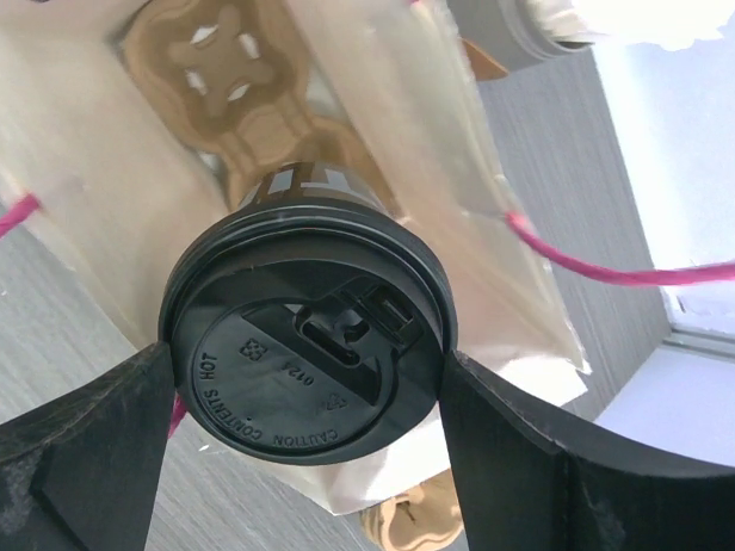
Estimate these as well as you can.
How about the coffee cup at (307, 410), does it exceed 4 cm across? Answer in JSON.
=> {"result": true}
Give the depth of the coffee cup at (307, 410) relative to the camera. [centimeters] Answer in JSON.
=> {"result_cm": 15.2}
Guess how far the brown pulp carrier at (228, 60) is from the lens. [centimeters] Answer in JSON.
=> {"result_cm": 33.2}
